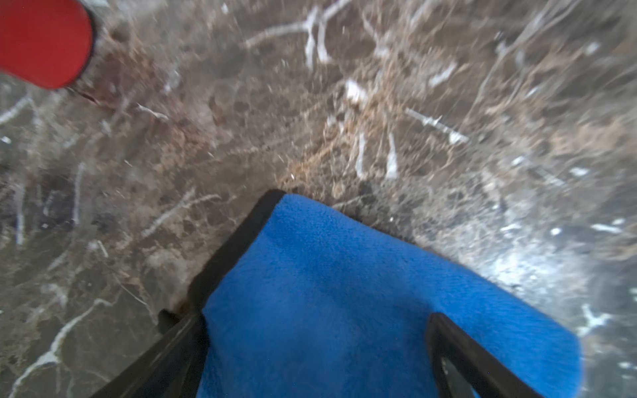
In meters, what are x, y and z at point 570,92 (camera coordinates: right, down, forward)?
(0.126, -0.049, 0.110)

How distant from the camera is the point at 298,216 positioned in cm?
11.8

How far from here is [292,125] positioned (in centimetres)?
13.4

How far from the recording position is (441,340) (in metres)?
0.08

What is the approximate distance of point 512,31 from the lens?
0.12 m

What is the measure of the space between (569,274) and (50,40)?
31.7 cm

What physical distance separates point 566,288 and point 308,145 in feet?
0.48

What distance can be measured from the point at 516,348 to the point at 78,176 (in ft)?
0.89

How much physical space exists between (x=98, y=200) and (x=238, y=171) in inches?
4.18

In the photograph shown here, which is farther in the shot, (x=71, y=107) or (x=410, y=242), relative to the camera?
(x=71, y=107)

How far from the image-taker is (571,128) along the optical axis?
0.11 meters

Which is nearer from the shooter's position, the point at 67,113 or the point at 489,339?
the point at 489,339

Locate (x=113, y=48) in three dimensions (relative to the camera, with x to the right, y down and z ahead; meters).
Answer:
(-0.143, -0.099, 0.157)

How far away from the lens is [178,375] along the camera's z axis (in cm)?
7.8

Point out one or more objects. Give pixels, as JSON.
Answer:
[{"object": "cloth", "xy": [345, 292]}, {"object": "red thermos", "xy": [41, 41]}]

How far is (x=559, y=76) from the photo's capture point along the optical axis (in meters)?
0.11

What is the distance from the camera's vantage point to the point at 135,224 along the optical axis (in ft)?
0.49
